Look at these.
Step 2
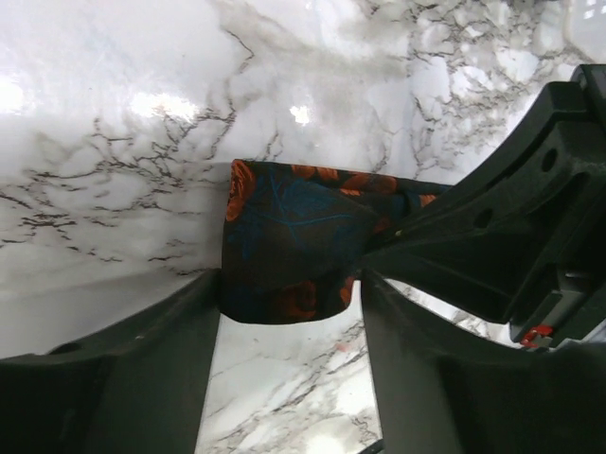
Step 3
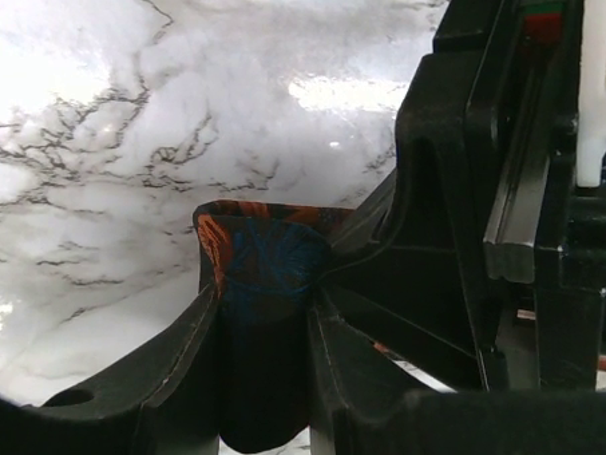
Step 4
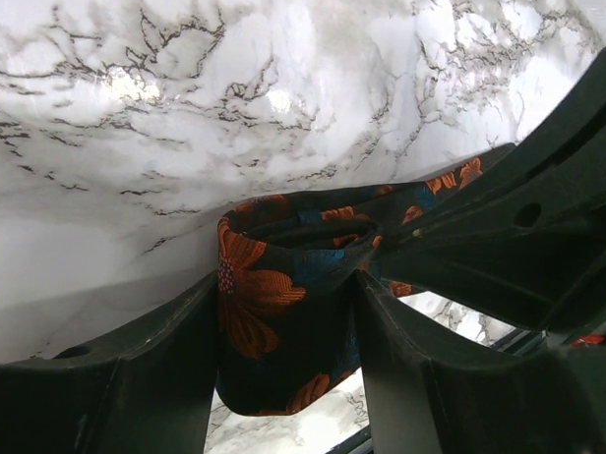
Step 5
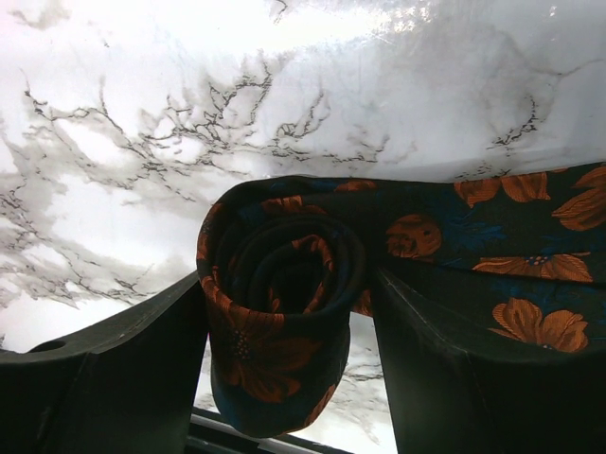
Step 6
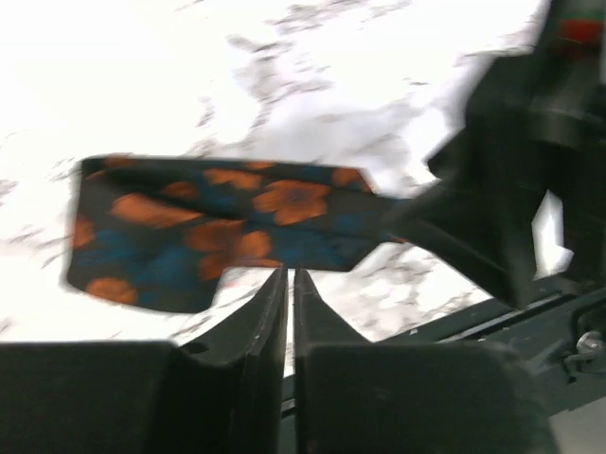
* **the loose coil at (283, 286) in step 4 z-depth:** 12 cm
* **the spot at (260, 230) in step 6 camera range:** 25 cm
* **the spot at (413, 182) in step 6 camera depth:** 28 cm
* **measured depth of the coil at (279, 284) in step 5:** 16 cm
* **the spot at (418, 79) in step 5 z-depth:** 14 cm
